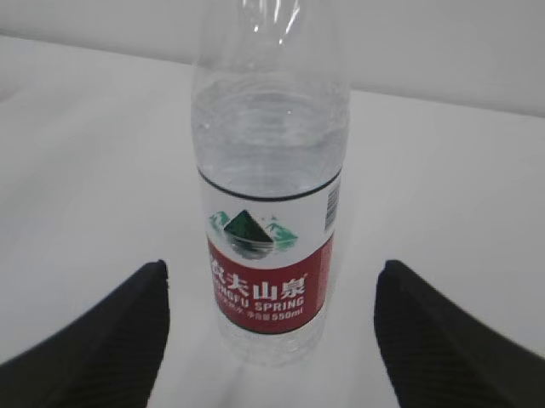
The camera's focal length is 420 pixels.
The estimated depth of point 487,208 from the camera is 350 mm.
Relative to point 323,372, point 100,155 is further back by 179 mm.
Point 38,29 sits 671 mm from the camera.
